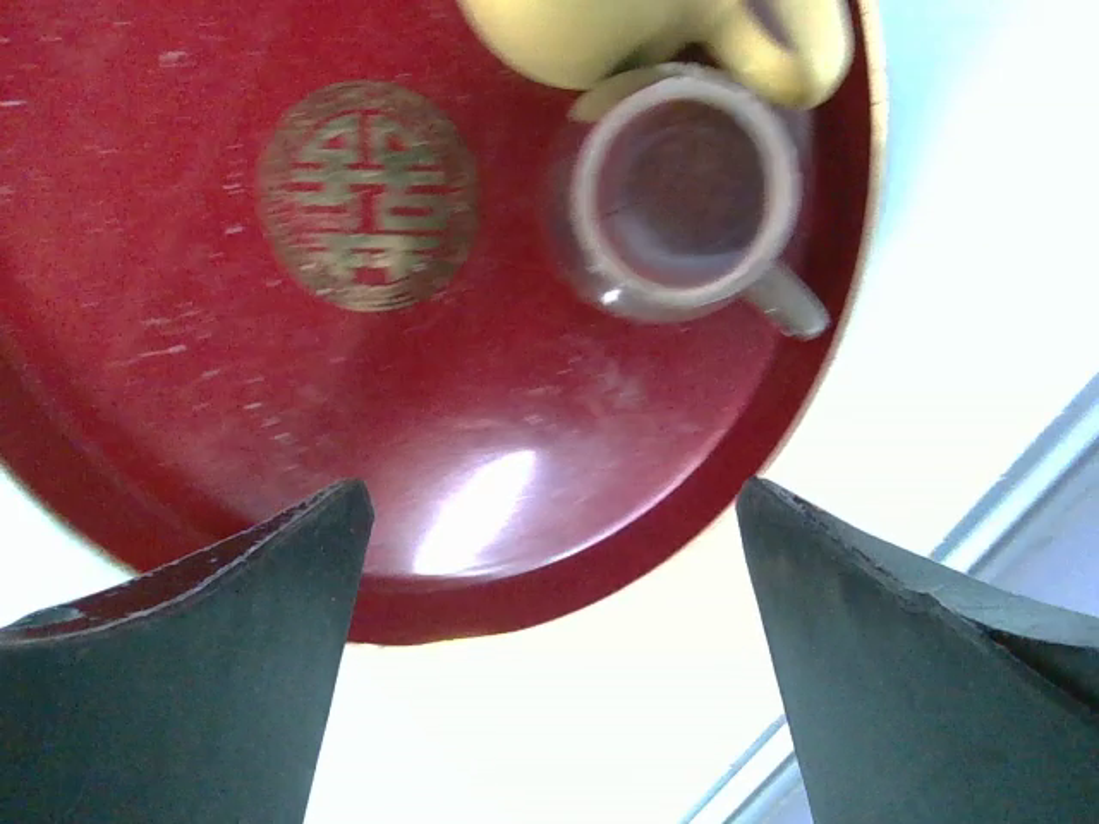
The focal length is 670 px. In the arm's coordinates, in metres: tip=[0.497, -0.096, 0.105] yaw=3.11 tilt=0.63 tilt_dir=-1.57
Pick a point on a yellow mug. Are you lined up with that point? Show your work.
Yellow mug: at (567, 43)
Spot straight below the gripper: (560, 404)
Error right in the picture ≈ 0.004 m
Error up in the picture ≈ 0.105 m
Picture right, in the arm's axes = (cos(yaw), sin(yaw)) = (cos(3.11), sin(3.11)) = (-1.000, 0.032)
Picture up, in the arm's axes = (-sin(yaw), cos(yaw)) = (-0.032, -1.000)
Move = error right * picture right + error up * picture up = 0.004 * (-1.000, 0.032) + 0.105 * (-0.032, -1.000) = (-0.007, -0.105) m
New position = tip + move = (0.497, -0.096) + (-0.007, -0.105) = (0.490, -0.201) m
Distance to move = sqrt((-0.007)^2 + (-0.105)^2) = 0.105 m
Lined up (within 0.02 m)? 0.105 >= 0.02, so no
